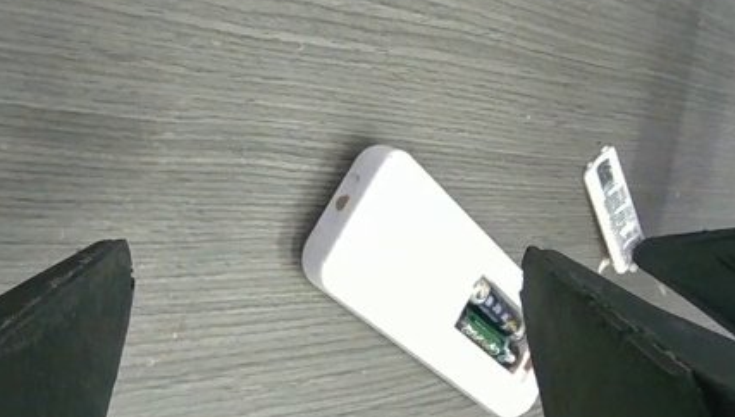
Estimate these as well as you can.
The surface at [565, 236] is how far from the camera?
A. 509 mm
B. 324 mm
B. 324 mm
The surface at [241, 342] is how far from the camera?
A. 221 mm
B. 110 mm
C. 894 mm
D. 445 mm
A. 221 mm
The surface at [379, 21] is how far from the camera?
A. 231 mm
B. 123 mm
A. 231 mm
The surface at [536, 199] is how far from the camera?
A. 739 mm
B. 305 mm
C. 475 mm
B. 305 mm
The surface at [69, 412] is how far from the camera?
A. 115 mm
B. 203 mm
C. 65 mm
A. 115 mm
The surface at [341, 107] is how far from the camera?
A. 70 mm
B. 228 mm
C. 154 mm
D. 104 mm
B. 228 mm
